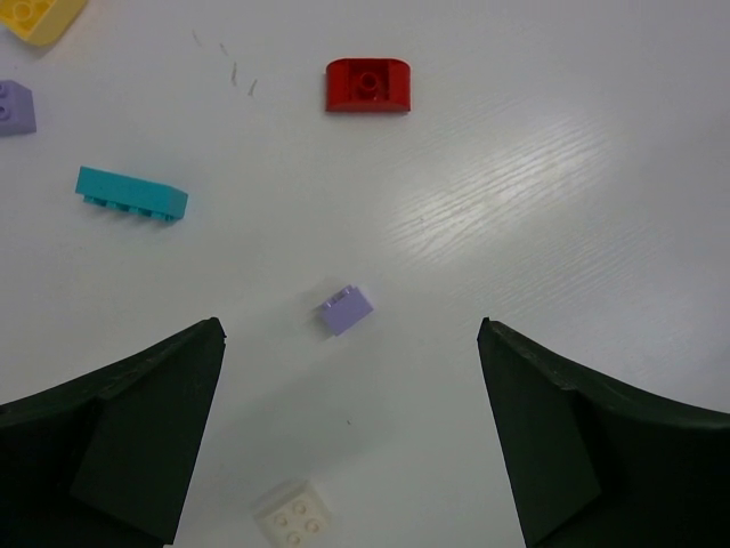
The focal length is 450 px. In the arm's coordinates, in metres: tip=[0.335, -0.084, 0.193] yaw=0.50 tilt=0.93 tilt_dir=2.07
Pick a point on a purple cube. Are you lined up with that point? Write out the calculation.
Purple cube: pixel (345, 309)
Spot straight below the gripper: (360, 316)
Gap right in the picture ≈ -0.010 m
Gap up in the picture ≈ 0.004 m
Picture right, in the arm's axes = (cos(yaw), sin(yaw)) = (cos(0.50), sin(0.50)) = (0.878, 0.479)
Picture up, in the arm's axes = (-sin(yaw), cos(yaw)) = (-0.479, 0.878)
Move = gap right × picture right + gap up × picture up = -0.010 × (0.878, 0.479) + 0.004 × (-0.479, 0.878) = (-0.011, -0.001) m
Goal = tip + move = (0.335, -0.084) + (-0.011, -0.001) = (0.324, -0.085) m
Length of the move = √((-0.011)² + (-0.001)²) = 0.011 m
Lined up (within 0.02 m)? 0.011 < 0.02, so yes
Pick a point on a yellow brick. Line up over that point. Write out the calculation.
Yellow brick: pixel (40, 17)
Spot straight below the gripper: (360, 316)
Gap right in the picture ≈ -0.223 m
Gap up in the picture ≈ 0.211 m
Picture right, in the arm's axes = (cos(yaw), sin(yaw)) = (cos(0.50), sin(0.50)) = (0.878, 0.479)
Picture up, in the arm's axes = (-sin(yaw), cos(yaw)) = (-0.479, 0.878)
Move = gap right × picture right + gap up × picture up = -0.223 × (0.878, 0.479) + 0.211 × (-0.479, 0.878) = (-0.297, 0.078) m
Goal = tip + move = (0.335, -0.084) + (-0.297, 0.078) = (0.038, -0.006) m
Length of the move = √((-0.297)² + 0.078²) = 0.307 m
Already lined up (within 0.02 m)? 0.307 ≥ 0.02, so no
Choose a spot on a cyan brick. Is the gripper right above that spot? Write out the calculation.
Cyan brick: pixel (131, 194)
Spot straight below the gripper: (360, 316)
Gap right in the picture ≈ -0.155 m
Gap up in the picture ≈ 0.085 m
Picture right, in the arm's axes = (cos(yaw), sin(yaw)) = (cos(0.50), sin(0.50)) = (0.878, 0.479)
Picture up, in the arm's axes = (-sin(yaw), cos(yaw)) = (-0.479, 0.878)
Move = gap right × picture right + gap up × picture up = -0.155 × (0.878, 0.479) + 0.085 × (-0.479, 0.878) = (-0.177, 0.000) m
Goal = tip + move = (0.335, -0.084) + (-0.177, 0.000) = (0.158, -0.084) m
Length of the move = √((-0.177)² + 0.000²) = 0.177 m
Lined up (within 0.02 m)? 0.177 ≥ 0.02, so no
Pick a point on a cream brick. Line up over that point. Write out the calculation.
Cream brick: pixel (294, 515)
Spot straight below the gripper: (360, 316)
Gap right in the picture ≈ -0.048 m
Gap up in the picture ≈ -0.142 m
Picture right, in the arm's axes = (cos(yaw), sin(yaw)) = (cos(0.50), sin(0.50)) = (0.878, 0.479)
Picture up, in the arm's axes = (-sin(yaw), cos(yaw)) = (-0.479, 0.878)
Move = gap right × picture right + gap up × picture up = -0.048 × (0.878, 0.479) + (-0.142) × (-0.479, 0.878) = (0.026, -0.148) m
Goal = tip + move = (0.335, -0.084) + (0.026, -0.148) = (0.361, -0.232) m
Length of the move = √(0.026² + (-0.148)²) = 0.150 m
Already lined up (within 0.02 m)? 0.150 ≥ 0.02, so no
